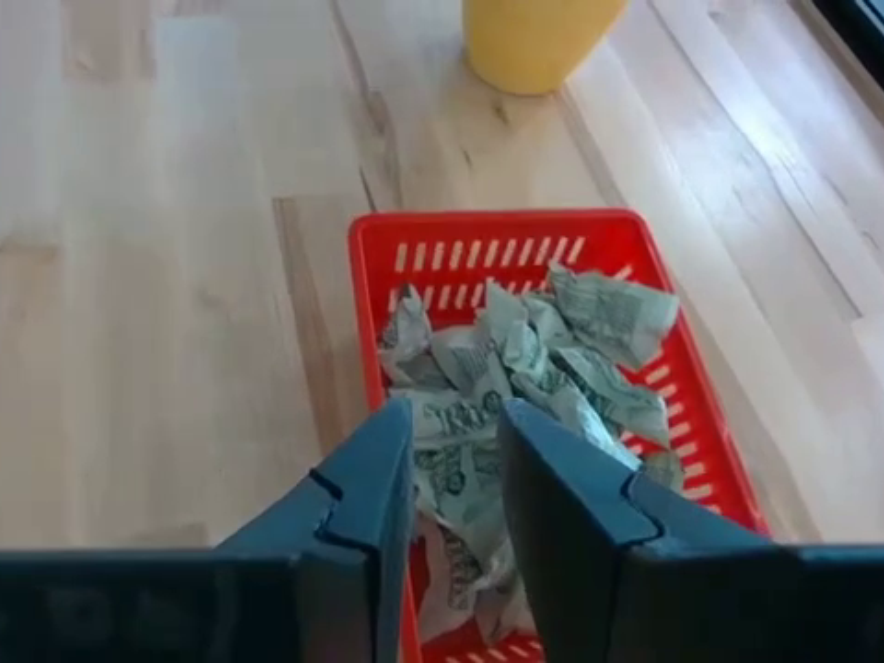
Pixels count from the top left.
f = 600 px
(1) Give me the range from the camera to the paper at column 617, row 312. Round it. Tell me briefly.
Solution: Roughly 21 centimetres.
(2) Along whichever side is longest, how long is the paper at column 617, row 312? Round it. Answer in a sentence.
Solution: I'd say 4 centimetres.
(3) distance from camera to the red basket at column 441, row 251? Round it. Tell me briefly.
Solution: About 22 centimetres from the camera.
